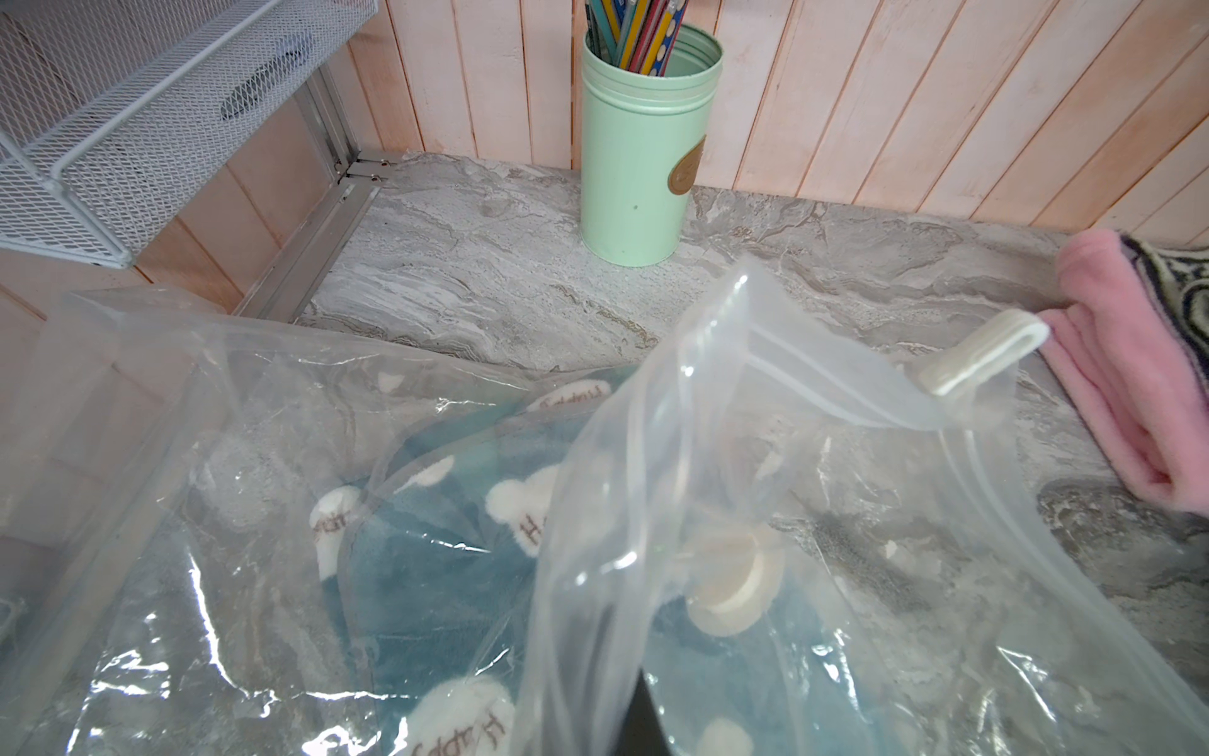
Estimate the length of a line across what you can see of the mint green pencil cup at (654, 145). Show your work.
True size ≈ 9.6 cm
Endpoints: (582, 145), (703, 145)
Size in the image = 703 − 582 = 121 px
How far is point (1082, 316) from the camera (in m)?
0.342
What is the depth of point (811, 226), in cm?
44.3
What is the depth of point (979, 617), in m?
0.262
